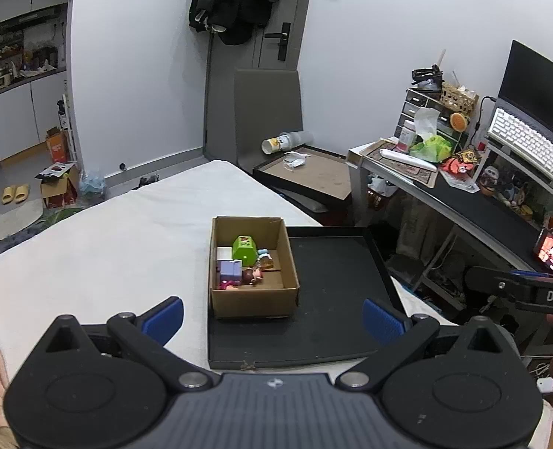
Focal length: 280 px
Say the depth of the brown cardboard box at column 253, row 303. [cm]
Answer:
45.3
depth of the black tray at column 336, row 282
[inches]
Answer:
23.3
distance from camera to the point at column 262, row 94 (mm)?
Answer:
1031
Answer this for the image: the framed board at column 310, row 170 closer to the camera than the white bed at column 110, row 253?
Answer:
no
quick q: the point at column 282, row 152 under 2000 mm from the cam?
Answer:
yes
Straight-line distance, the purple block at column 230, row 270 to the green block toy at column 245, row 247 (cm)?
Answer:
5.8
